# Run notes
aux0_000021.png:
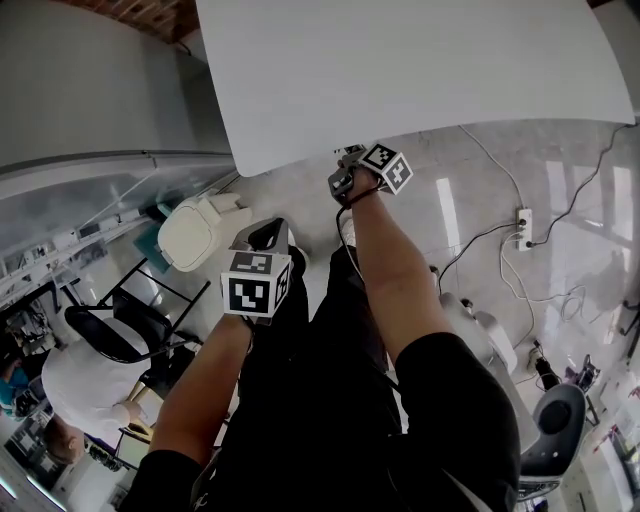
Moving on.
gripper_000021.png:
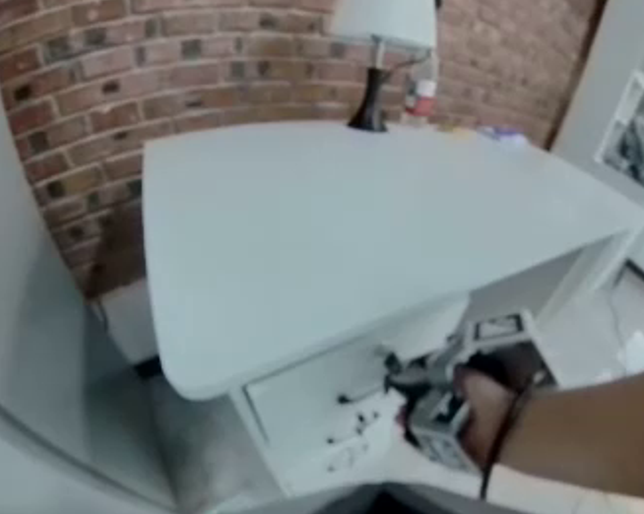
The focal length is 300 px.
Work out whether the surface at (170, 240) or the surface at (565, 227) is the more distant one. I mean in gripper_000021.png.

The surface at (565, 227).

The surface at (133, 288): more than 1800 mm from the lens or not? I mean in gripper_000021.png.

No.

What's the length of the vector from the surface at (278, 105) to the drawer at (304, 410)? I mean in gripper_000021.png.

745 mm.

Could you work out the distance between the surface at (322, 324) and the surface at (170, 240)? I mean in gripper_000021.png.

171 mm.

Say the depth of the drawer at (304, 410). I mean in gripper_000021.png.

319 mm.

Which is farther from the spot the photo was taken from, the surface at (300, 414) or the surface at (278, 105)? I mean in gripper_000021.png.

The surface at (278, 105).

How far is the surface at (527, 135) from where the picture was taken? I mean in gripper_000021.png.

1281 mm.

